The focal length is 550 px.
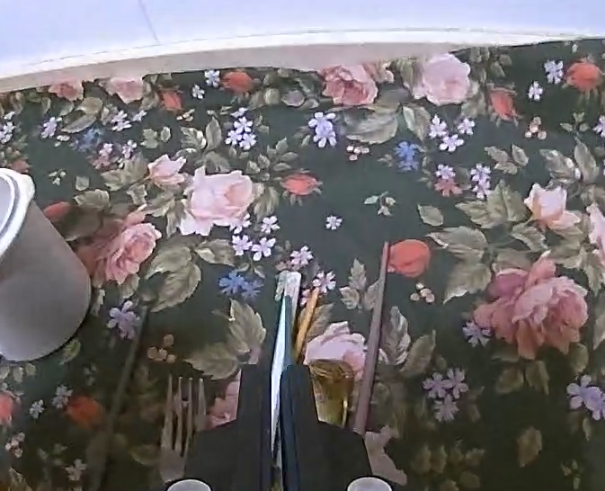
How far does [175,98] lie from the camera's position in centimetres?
44.1

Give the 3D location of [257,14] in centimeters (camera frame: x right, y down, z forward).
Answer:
(-3.2, -17.3, 39.0)

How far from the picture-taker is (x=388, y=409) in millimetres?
258

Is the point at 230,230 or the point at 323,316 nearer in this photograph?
the point at 323,316

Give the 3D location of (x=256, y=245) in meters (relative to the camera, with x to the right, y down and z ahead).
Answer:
(-0.028, 0.000, 0.335)

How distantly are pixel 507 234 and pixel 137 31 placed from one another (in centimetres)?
32.8

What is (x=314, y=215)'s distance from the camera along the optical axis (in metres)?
0.341

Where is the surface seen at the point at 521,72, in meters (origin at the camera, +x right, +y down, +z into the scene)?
(0.145, -0.113, 0.333)

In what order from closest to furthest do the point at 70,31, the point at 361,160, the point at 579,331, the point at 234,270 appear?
the point at 579,331, the point at 234,270, the point at 361,160, the point at 70,31

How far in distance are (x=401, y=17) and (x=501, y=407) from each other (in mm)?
268

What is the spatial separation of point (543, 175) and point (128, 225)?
27.6 centimetres

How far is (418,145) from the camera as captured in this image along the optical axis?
1.179 feet

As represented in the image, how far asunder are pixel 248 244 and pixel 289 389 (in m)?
0.234

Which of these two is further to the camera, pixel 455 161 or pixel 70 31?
pixel 70 31

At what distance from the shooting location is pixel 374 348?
11.05 inches

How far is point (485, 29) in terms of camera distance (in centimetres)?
35.4

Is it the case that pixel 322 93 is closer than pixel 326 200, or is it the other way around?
pixel 326 200

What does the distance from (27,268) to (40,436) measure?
0.328 feet

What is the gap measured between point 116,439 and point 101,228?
0.157 metres

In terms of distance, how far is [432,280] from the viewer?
0.976 ft

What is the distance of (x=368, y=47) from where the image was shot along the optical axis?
0.378 meters

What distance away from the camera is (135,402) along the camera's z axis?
11.35 inches

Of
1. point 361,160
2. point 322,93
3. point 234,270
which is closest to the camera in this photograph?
point 234,270
